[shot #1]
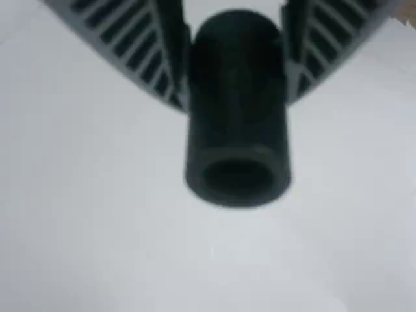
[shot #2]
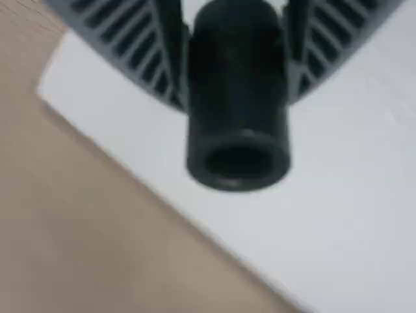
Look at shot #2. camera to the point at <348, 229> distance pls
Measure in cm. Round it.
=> 33
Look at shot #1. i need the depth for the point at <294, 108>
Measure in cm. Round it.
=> 22
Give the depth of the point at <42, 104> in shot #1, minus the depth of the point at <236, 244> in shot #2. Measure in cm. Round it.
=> -8
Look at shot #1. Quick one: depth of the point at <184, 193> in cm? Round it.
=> 24
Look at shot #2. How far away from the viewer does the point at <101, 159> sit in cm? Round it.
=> 28
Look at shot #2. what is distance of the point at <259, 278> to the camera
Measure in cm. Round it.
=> 31
